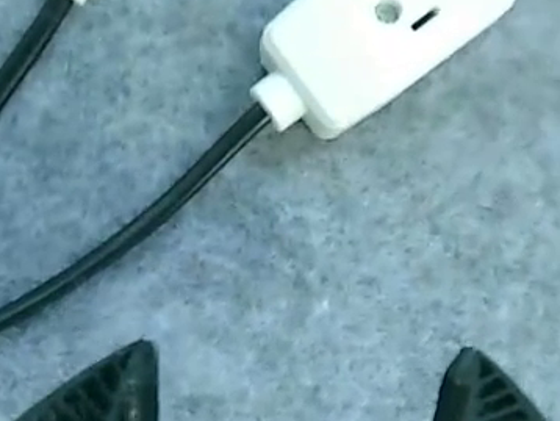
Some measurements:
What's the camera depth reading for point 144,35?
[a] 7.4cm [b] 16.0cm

[b] 16.0cm

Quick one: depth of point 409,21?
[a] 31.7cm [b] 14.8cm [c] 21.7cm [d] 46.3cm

[b] 14.8cm

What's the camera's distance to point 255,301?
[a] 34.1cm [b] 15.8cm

[b] 15.8cm

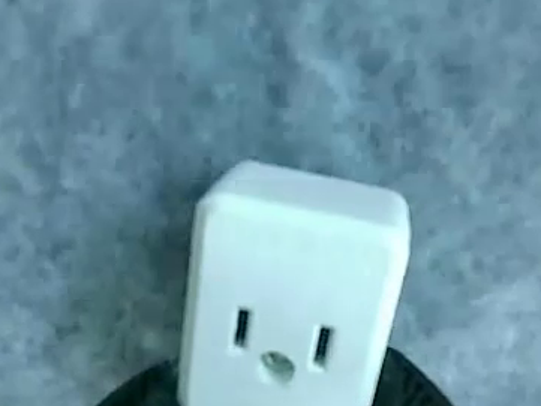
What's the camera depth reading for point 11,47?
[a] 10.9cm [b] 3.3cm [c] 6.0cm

[a] 10.9cm

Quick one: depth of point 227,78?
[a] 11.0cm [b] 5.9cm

[a] 11.0cm

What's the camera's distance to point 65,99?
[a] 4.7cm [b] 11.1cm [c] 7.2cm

[b] 11.1cm

